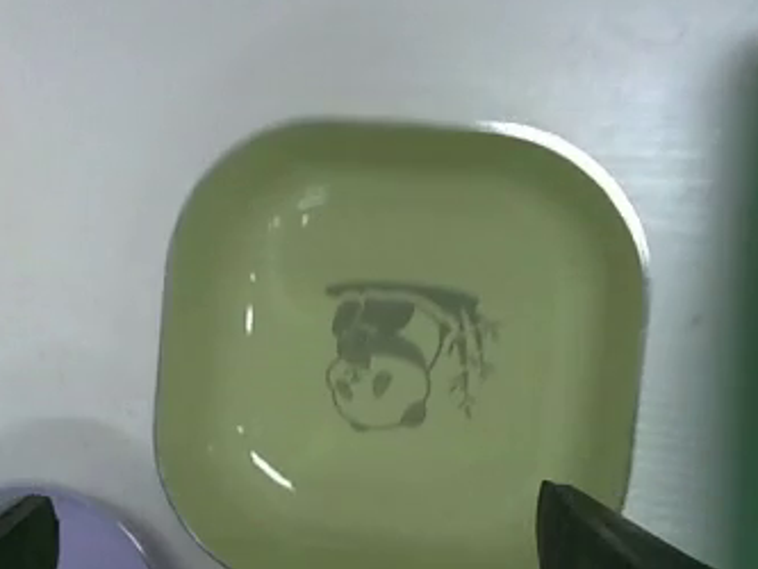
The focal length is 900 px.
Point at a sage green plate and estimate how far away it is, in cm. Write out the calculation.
Pixel: (406, 312)
Endpoints: (163, 340), (636, 385)
Span in the image = √((636 - 163)² + (385 - 340)²) = 475 px
Actual span ≈ 14.7 cm
Depth = focal length × actual span / span in the image = 900 × 14.7 / 475 = 27.9 cm
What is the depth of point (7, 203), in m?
0.328
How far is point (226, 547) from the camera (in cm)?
28.5
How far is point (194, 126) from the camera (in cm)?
31.1
